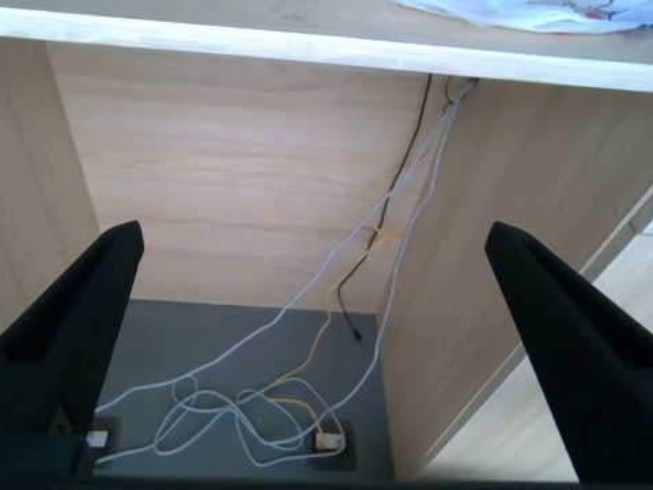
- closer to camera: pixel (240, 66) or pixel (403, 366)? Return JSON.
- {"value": "pixel (240, 66)"}
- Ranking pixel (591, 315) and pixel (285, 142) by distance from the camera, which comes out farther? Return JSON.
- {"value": "pixel (285, 142)"}
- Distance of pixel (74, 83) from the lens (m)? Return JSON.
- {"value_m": 0.814}
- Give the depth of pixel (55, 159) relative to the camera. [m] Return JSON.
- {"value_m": 0.823}
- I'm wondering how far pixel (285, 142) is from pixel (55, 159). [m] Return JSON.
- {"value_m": 0.434}
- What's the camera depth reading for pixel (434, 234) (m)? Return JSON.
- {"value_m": 0.926}
